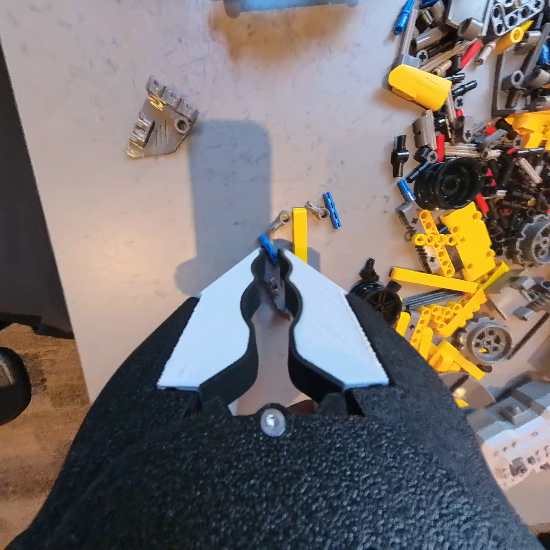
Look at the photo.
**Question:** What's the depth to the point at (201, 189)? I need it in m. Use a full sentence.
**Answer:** The point at (201, 189) has a depth from the camera of 0.140 m.

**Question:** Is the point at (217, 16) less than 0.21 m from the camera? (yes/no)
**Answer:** Yes

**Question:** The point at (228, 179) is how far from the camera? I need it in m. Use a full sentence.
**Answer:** The estimated depth of the point at (228, 179) from the camera is 0.141 m.

